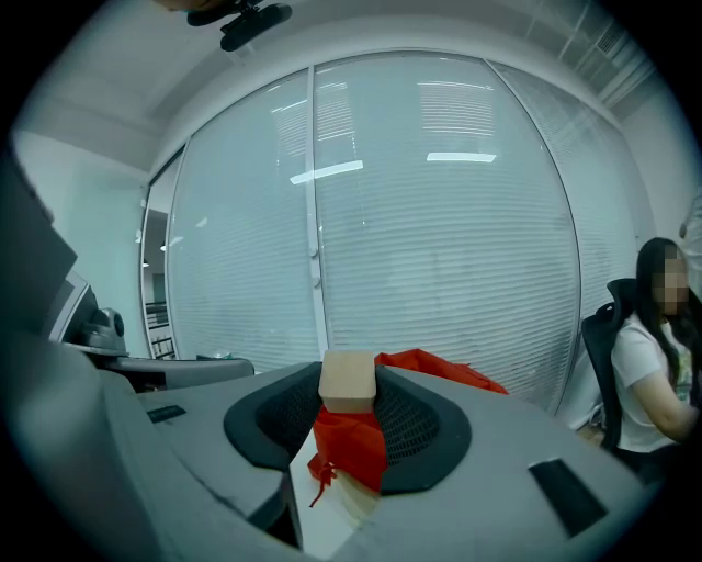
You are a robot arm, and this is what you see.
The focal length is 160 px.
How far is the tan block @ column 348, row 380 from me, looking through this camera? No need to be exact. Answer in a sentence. That's 97 mm.
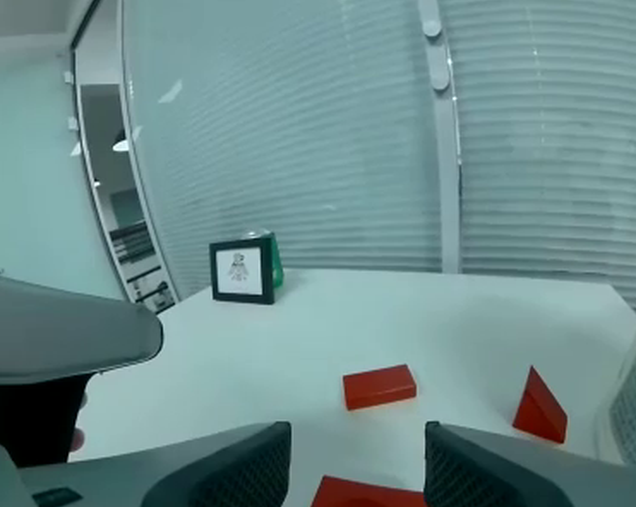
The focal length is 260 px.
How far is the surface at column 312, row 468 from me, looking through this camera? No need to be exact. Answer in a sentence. That's 140 mm.
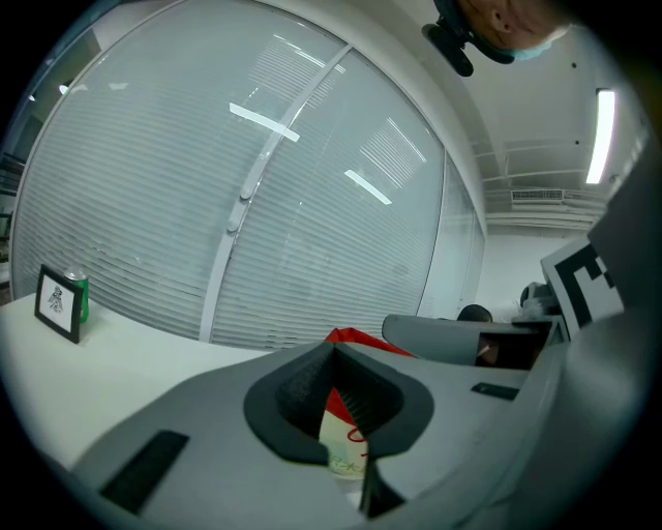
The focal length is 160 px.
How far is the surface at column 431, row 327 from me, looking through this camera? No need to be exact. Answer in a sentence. That's 150 mm.
